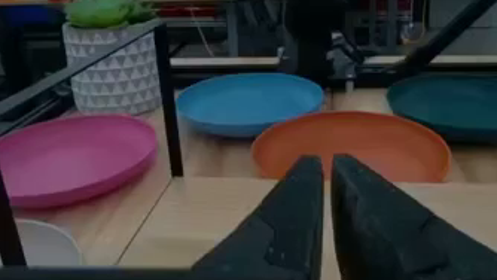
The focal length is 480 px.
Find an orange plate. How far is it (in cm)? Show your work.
Position in the image: (393, 143)
Edge pixels: (253, 143), (448, 148)
Apparent size = √((448 − 253)² + (148 − 143)²) = 195 px
Real size ≈ 20.6 cm
Depth = focal length × real size ÷ apparent size = 480 × 20.6 ÷ 195 = 50.7 cm
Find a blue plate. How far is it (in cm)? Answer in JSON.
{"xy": [231, 106], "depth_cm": 66.7}
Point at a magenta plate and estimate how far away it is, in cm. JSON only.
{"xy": [69, 158], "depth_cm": 53.2}
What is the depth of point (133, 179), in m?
0.487
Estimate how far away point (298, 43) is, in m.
0.739
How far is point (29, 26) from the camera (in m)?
2.791
